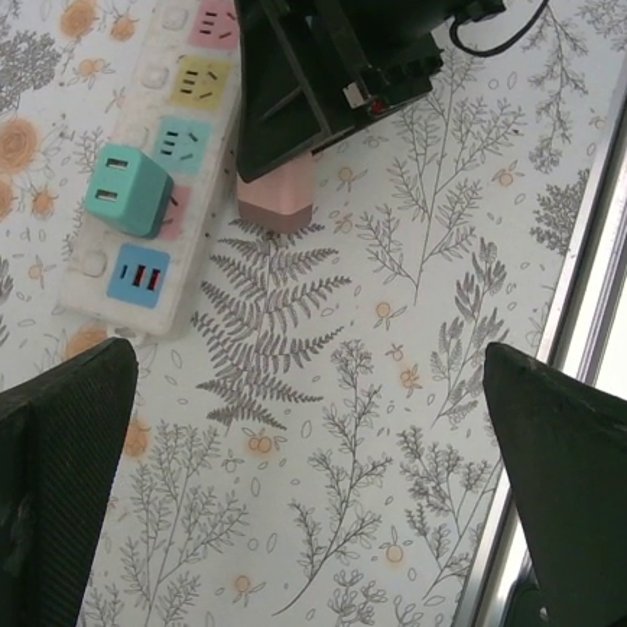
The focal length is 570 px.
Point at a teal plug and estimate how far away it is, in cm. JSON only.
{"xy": [129, 192], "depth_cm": 29.8}
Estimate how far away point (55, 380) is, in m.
0.111
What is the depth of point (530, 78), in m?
0.346
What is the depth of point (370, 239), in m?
0.347
